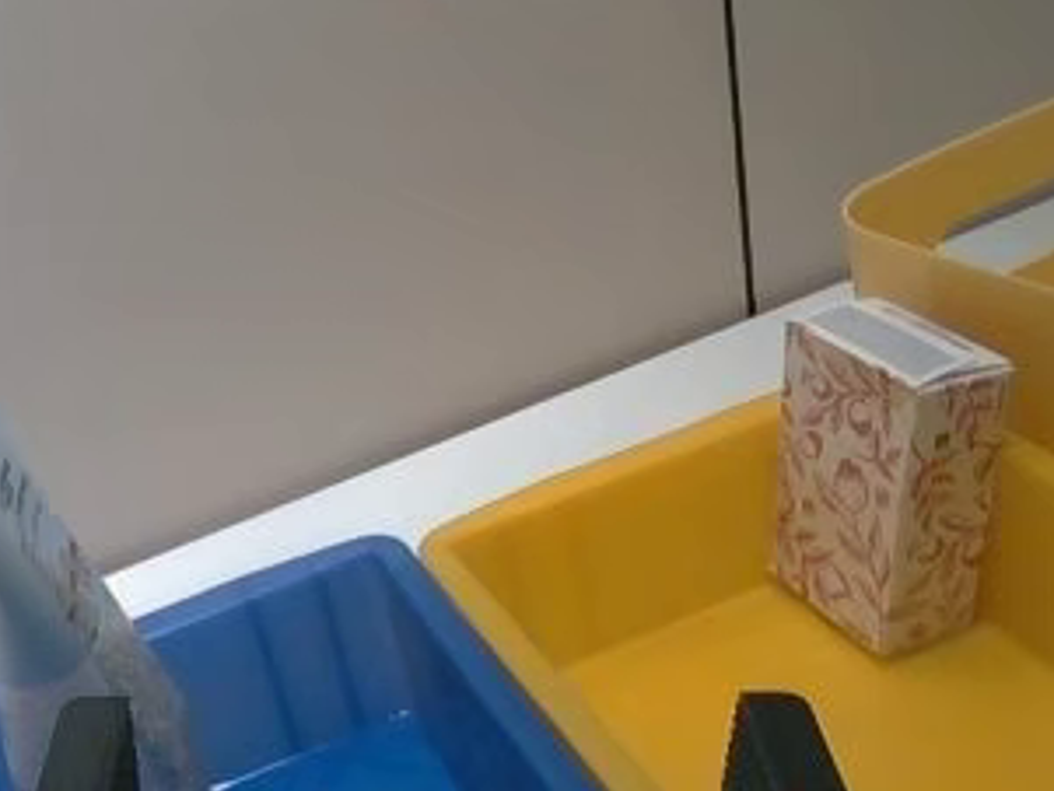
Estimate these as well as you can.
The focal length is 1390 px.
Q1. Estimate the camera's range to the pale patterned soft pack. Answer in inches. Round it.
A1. approx. 16 inches

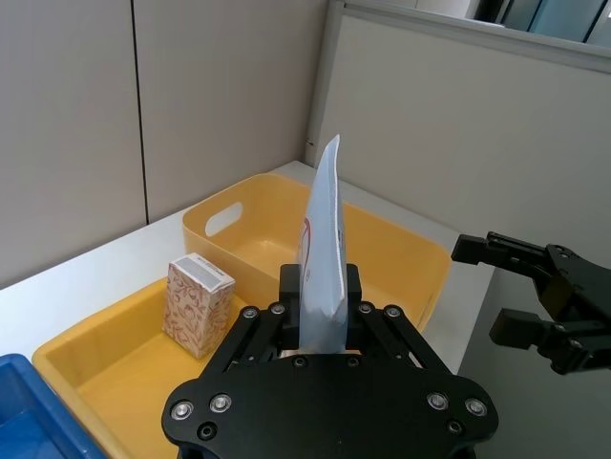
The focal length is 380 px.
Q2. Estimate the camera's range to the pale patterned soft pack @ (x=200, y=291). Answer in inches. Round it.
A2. approx. 15 inches

